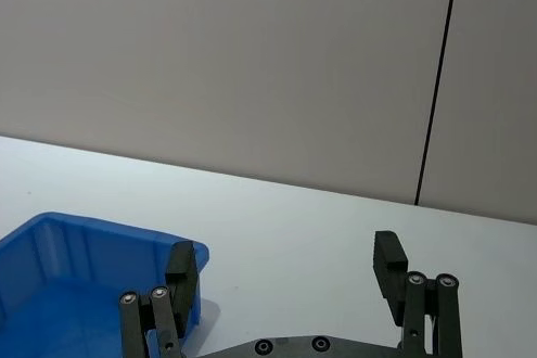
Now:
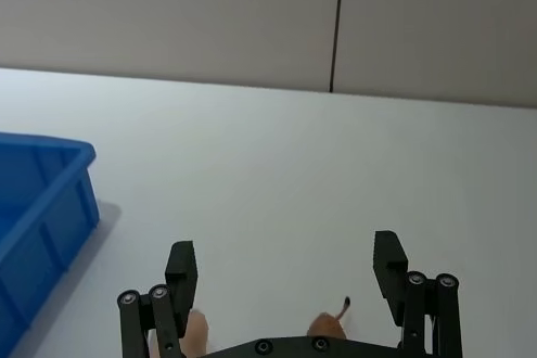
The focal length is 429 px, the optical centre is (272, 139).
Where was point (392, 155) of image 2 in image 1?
[485, 280]
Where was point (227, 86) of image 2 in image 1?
[315, 191]
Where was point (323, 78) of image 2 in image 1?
[408, 193]
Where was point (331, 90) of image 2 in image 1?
[416, 203]
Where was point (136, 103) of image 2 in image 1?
[231, 201]
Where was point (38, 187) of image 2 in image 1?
[150, 279]
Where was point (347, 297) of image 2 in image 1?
out of view
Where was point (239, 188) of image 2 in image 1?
[331, 299]
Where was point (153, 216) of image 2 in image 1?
[250, 319]
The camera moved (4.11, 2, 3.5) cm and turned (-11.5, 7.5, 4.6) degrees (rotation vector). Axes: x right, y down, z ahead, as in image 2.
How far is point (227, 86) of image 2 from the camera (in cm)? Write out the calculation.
Same point in image 1: (315, 191)
Lens distortion: small
With the camera's turn undone = (315, 191) rotated by (11.5, -7.5, -4.6) degrees = (259, 103)
Disparity in x = 259 - 227 = 32 px
Pixels from centre = 259 - 272 = -13 px
Depth = (focal length × move right - pixels from centre × move ahead) / disparity = (429 × 4.11 - (-13) × 3.5) / 32 = (1763.19 - (-45.5)) / 32 = 1808.69 / 32 = 56.5 cm
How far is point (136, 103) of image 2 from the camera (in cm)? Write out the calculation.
Same point in image 1: (231, 201)
Lens distortion: small
With the camera's turn undone = (231, 201) rotated by (11.5, -7.5, -4.6) degrees = (176, 120)
Disparity in x = 176 - 136 = 40 px
Pixels from centre = 176 - 272 = -96 px
Depth = (focal length × move right - pixels from centre × move ahead) / disparity = (429 × 4.11 - (-96) × 3.5) / 40 = (1763.19 - (-336)) / 40 = 2099.19 / 40 = 52.5 cm
